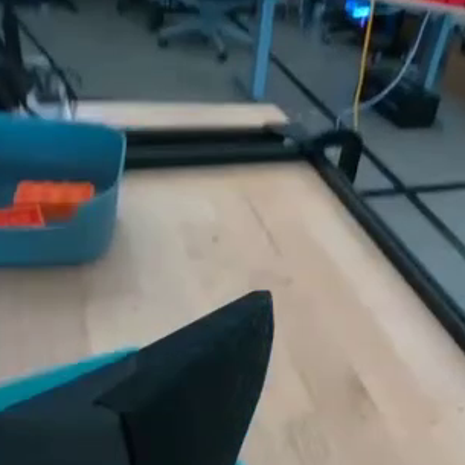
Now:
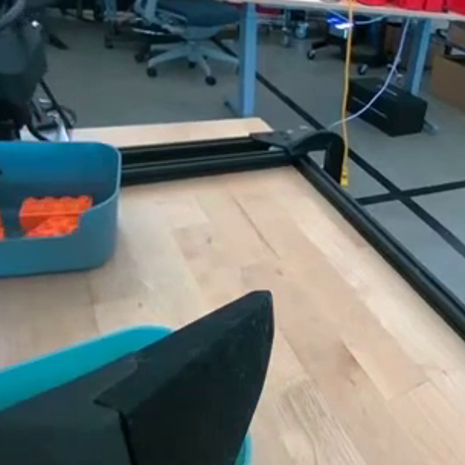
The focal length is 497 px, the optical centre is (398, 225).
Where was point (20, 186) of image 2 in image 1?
[16, 165]
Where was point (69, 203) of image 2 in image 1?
[68, 190]
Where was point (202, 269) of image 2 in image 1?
[205, 271]
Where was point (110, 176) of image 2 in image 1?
[113, 163]
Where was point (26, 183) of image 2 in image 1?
[23, 162]
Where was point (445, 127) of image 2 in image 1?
[456, 124]
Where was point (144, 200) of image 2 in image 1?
[147, 189]
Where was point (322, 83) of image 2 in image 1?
[335, 68]
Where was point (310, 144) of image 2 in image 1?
[327, 140]
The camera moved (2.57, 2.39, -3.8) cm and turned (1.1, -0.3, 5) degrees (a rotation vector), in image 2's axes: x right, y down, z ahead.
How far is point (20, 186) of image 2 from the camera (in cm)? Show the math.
In image 1: (16, 165)
Lens distortion: too large to triangulate
Estimated depth ≈ 52.1 cm
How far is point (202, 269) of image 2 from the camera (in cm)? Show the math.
In image 1: (205, 271)
Lens distortion: small
With the camera's turn undone = (205, 271) rotated by (-1.1, 0.3, -5) degrees = (213, 297)
Shift in y = 297 - 269 = 28 px
Pixels from centre = 297 - 225 = 72 px
Depth = (focal length × move down - pixels from centre × move ahead) / shift = (497 × 2.39 - 72 × (-3.8)) / 28 = (1187.83 - (-273.6)) / 28 = 1461.43 / 28 = 52.2 cm
